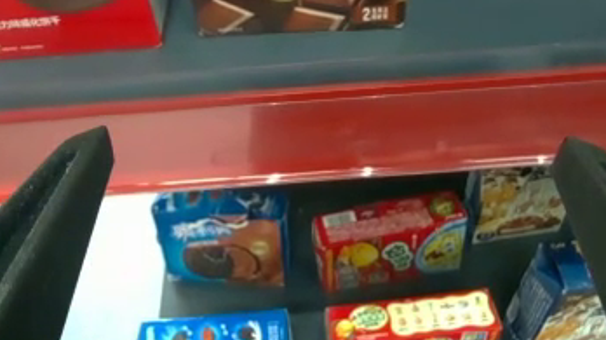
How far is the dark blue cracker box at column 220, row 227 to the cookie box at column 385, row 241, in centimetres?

15.5 centimetres

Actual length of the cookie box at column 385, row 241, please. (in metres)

0.144 metres

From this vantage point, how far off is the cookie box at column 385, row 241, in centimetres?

53.4 centimetres

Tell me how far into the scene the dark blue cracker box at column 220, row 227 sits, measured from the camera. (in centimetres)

53.8 centimetres

